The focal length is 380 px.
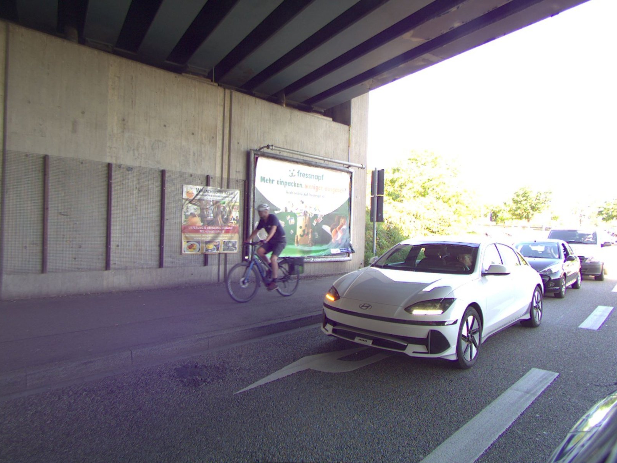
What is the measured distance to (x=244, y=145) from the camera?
30.6ft

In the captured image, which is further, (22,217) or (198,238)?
(198,238)

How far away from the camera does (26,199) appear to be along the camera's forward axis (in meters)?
6.28

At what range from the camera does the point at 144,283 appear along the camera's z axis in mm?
7688

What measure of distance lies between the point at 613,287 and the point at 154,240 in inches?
486

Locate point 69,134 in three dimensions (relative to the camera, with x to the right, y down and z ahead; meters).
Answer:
(-4.34, -1.71, 6.71)

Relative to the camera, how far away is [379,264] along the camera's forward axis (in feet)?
19.2

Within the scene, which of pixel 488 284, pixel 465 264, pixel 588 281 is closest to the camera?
pixel 488 284

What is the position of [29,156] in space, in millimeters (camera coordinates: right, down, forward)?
(-4783, -1239, 6305)

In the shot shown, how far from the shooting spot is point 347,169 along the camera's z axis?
11.7m

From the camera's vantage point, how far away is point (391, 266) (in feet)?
17.8

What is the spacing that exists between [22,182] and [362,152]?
917cm

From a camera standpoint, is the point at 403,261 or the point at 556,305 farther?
the point at 556,305

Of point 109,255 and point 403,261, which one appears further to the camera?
point 109,255

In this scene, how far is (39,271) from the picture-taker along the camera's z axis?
6436mm

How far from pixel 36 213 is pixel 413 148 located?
209ft

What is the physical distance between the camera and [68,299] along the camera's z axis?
6420 mm

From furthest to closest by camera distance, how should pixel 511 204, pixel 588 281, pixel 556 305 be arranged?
pixel 511 204, pixel 588 281, pixel 556 305

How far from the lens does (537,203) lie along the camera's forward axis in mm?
51650

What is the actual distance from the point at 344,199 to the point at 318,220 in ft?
4.15

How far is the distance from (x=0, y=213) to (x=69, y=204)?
1011 mm

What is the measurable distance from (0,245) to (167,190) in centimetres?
305

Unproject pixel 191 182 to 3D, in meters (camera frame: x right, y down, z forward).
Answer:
(-2.60, -1.05, 8.36)
